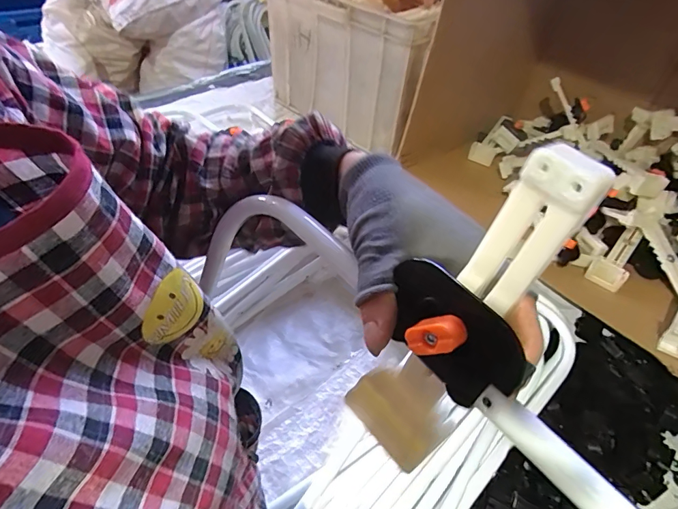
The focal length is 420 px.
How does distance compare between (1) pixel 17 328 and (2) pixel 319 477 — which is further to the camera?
(2) pixel 319 477

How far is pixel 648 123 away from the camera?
102.7 cm

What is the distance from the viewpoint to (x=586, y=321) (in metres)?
0.79

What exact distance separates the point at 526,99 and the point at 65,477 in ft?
4.35

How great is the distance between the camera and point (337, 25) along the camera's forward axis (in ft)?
3.16

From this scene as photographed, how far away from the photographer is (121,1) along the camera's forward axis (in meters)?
1.39

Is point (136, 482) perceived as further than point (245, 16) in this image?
No

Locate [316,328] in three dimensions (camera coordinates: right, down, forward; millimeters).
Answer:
(-39, 127, 725)

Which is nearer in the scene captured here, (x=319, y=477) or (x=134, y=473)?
(x=134, y=473)

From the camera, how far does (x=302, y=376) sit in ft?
2.17

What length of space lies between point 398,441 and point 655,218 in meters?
0.90

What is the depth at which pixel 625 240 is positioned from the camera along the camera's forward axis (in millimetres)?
870

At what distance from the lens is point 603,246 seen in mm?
886

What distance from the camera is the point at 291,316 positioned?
2.435ft

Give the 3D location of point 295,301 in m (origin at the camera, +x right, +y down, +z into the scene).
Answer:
(-0.080, 0.087, 0.773)

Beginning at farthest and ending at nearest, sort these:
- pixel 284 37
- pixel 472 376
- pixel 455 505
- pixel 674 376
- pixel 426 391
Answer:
pixel 284 37 > pixel 674 376 > pixel 455 505 > pixel 426 391 > pixel 472 376

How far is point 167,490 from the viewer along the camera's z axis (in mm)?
172

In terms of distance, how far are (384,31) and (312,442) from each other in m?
0.79

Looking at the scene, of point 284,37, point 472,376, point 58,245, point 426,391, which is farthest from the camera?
point 284,37

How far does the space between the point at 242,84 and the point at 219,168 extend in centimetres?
111.4

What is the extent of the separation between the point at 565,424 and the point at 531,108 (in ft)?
3.00

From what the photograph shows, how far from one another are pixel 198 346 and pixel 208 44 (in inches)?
69.22

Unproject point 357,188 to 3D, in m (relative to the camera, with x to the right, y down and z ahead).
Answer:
(0.012, -0.041, 0.261)
